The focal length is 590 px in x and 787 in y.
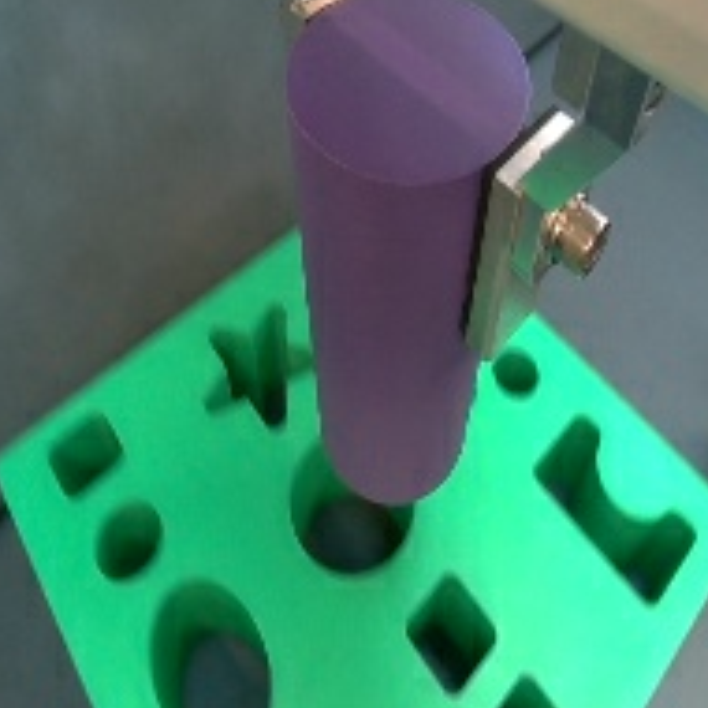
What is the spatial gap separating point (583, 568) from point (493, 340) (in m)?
0.14

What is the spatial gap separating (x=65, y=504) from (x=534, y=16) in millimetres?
493

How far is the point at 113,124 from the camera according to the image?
320 mm

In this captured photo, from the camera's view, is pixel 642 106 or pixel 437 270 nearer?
pixel 642 106

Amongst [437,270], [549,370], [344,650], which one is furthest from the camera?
[549,370]

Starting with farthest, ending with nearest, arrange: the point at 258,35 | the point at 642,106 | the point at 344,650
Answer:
the point at 258,35
the point at 344,650
the point at 642,106

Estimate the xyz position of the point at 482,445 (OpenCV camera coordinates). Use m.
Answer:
(0.058, 0.031, 0.262)

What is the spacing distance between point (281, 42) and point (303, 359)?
0.570 feet

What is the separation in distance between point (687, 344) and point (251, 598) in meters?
0.29

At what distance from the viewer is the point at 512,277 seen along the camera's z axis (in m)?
0.12

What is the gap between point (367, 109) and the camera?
111 mm

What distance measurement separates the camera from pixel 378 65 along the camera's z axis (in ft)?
0.39

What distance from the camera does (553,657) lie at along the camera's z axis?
219 millimetres

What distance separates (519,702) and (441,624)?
4.3 cm

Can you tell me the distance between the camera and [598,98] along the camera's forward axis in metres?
0.10

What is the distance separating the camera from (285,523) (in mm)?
245

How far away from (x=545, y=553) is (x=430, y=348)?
0.453 ft

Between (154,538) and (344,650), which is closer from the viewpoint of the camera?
(344,650)

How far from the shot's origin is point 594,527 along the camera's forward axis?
268mm

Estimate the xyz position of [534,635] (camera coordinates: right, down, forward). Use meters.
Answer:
(0.070, 0.082, 0.223)

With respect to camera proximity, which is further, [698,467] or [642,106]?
[698,467]

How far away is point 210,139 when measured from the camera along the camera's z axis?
0.35 m

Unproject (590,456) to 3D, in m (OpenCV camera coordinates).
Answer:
(0.112, 0.036, 0.271)
